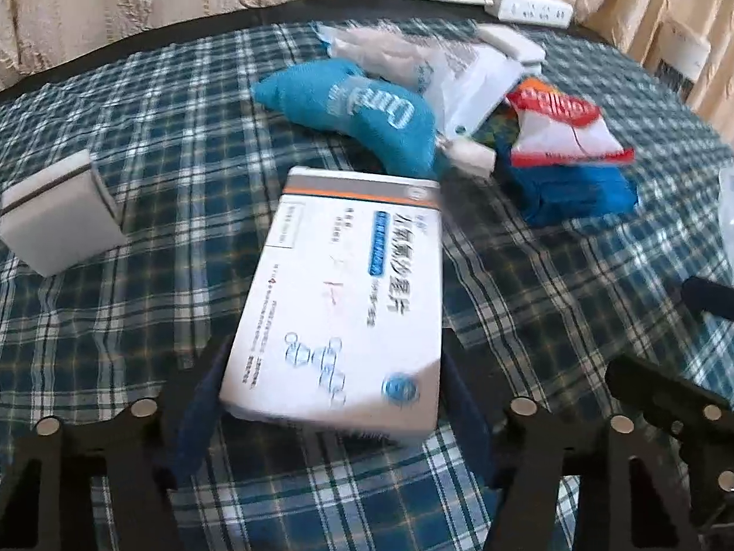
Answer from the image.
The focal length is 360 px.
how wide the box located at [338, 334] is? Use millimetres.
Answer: Approximately 60 mm
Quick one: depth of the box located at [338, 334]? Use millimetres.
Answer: Approximately 103 mm
